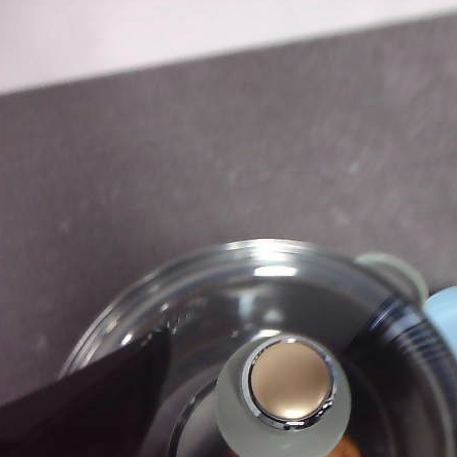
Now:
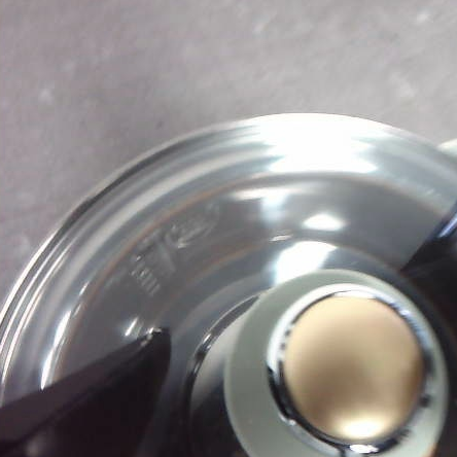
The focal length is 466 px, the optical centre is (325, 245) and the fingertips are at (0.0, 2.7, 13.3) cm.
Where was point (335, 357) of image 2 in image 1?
[279, 374]
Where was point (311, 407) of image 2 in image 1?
[266, 401]
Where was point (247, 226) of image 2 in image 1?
[223, 318]
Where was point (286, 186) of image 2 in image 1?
[253, 289]
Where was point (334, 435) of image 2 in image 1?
[280, 417]
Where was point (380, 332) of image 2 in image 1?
[305, 360]
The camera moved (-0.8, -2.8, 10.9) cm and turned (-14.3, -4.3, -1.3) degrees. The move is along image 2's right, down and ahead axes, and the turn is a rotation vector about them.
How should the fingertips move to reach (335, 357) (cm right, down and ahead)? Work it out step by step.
Same point in image 1: (279, 374)
Lens distortion: small
Without the rotation = (279, 374) rotated by (14.3, 4.3, 1.3) degrees = (314, 254)
Shift in y = 254 − 357 = -103 px
Pixels from centre = 254 − 245 = 9 px
Depth = (focal length × move down − pixels from centre × move ahead) / shift = (466 × (-2.8) − 9 × 10.9) / (-103) = (-1304.8 − 98.1) / (-103) = -1402.9 / (-103) = 13.6 cm
Right of the camera = (x − centre x) × depth / focal length = (335 − 325) × 13.6 / 466 = 0.3 cm
Down from the camera = (y − centre y) × depth / focal length = (357 − 245) × 13.6 / 466 = 3.3 cm
From the fingertips = (right, down, depth) − fingertips = (0.3, 3.3, 13.6) − (0.0, 2.7, 13.3) = (0.3, 0.6, 0.3) cm
Would the fingertips close on that exact spot? yes
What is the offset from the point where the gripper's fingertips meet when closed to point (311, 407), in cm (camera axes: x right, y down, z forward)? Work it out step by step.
Same point in image 1: (266, 401)
Lens distortion: small
Without the rotation = (266, 401) rotated by (14.3, 4.3, 1.3) degrees = (301, 278)
Shift in y = 278 − 407 = -129 px
Pixels from centre = 278 − 245 = 33 px
Depth = (focal length × move down − pixels from centre × move ahead) / shift = (466 × (-2.8) − 33 × 10.9) / (-129) = (-1304.8 − 359.7) / (-129) = -1664.5 / (-129) = 12.9 cm
Right of the camera = (x − centre x) × depth / focal length = (311 − 325) × 12.9 / 466 = -0.4 cm
Down from the camera = (y − centre y) × depth / focal length = (407 − 245) × 12.9 / 466 = 4.5 cm
From the fingertips = (right, down, depth) − fingertips = (-0.4, 4.5, 12.9) − (0.0, 2.7, 13.3) = (-0.4, 1.8, -0.4) cm
Would the fingertips close on that exact spot? maybe
